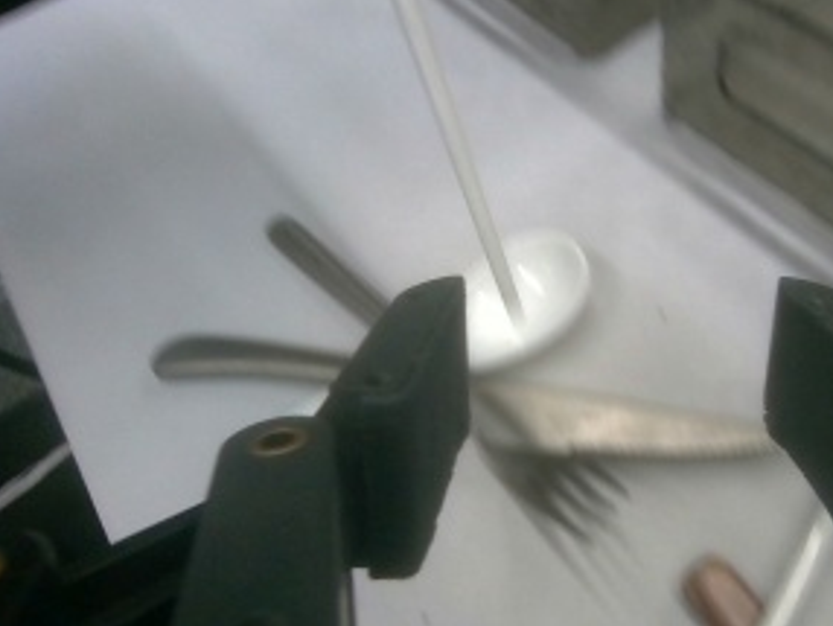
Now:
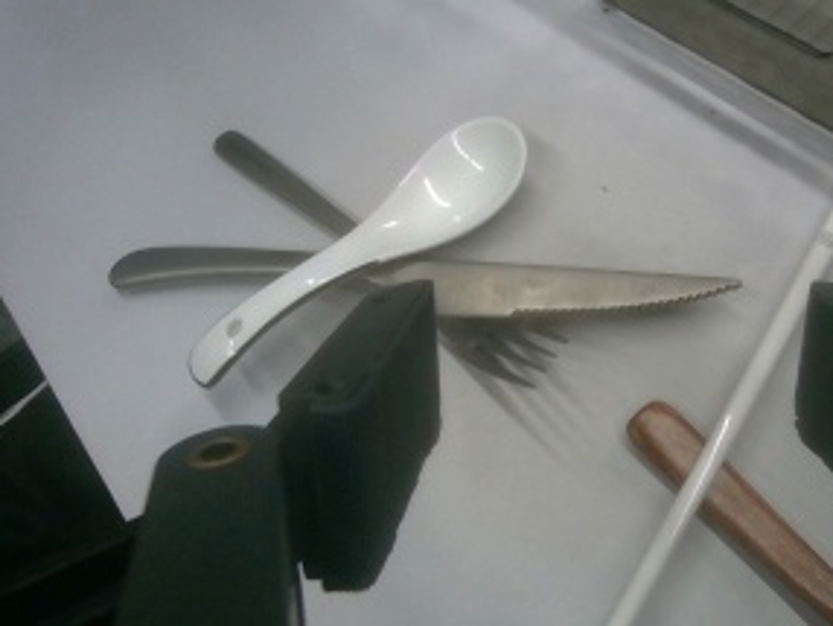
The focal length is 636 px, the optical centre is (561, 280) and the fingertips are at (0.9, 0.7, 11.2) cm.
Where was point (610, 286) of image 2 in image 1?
[667, 425]
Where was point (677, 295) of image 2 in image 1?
[737, 441]
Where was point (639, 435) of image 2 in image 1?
[694, 592]
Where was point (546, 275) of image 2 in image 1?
[602, 407]
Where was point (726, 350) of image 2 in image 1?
[786, 506]
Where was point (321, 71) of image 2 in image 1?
[378, 160]
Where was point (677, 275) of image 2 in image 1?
[737, 418]
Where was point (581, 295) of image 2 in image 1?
[637, 432]
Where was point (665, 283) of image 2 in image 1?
[725, 427]
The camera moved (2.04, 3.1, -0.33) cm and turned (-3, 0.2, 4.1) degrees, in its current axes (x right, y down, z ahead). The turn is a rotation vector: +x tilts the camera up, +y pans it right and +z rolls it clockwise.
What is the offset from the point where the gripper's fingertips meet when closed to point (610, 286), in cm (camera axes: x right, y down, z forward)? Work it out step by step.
In image 1: (667, 425)
Lens distortion: small
With the camera's turn undone = (667, 425) rotated by (3, -0.2, -4.1) degrees = (672, 383)
Disparity in y = 383 - 286 = 97 px
Pixels from centre = 383 - 280 = 103 px
Depth = (focal length · move down - pixels from centre · move ahead) / disparity = (636 · 3.1 - 103 · (-0.33)) / 97 = (1971.6 - (-33.99)) / 97 = 2005.59 / 97 = 20.7 cm
Right of the camera = (x - centre x) · depth / focal length = (610 - 561) · 20.7 / 636 = 1.6 cm
Down from the camera = (y - centre y) · depth / focal length = (286 - 280) · 20.7 / 636 = 0.2 cm
Offset = (right, down, depth) - fingertips = (1.6, 0.2, 20.7) - (0.9, 0.7, 11.2) = (0.7, -0.5, 9.5) cm
Is that point where the fingertips would close? no
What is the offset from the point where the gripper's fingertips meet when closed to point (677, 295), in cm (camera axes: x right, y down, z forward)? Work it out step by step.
In image 1: (737, 441)
Lens distortion: small
With the camera's turn undone = (737, 441) rotated by (3, -0.2, -4.1) degrees = (742, 393)
Disparity in y = 393 - 295 = 98 px
Pixels from centre = 393 - 280 = 113 px
Depth = (focal length · move down - pixels from centre · move ahead) / disparity = (636 · 3.1 - 113 · (-0.33)) / 98 = (1971.6 - (-37.29)) / 98 = 2008.89 / 98 = 20.5 cm
Right of the camera = (x - centre x) · depth / focal length = (677 - 561) · 20.5 / 636 = 3.7 cm
Down from the camera = (y - centre y) · depth / focal length = (295 - 280) · 20.5 / 636 = 0.5 cm
Offset = (right, down, depth) - fingertips = (3.7, 0.5, 20.5) - (0.9, 0.7, 11.2) = (2.8, -0.2, 9.3) cm
Is that point where the fingertips would close? no
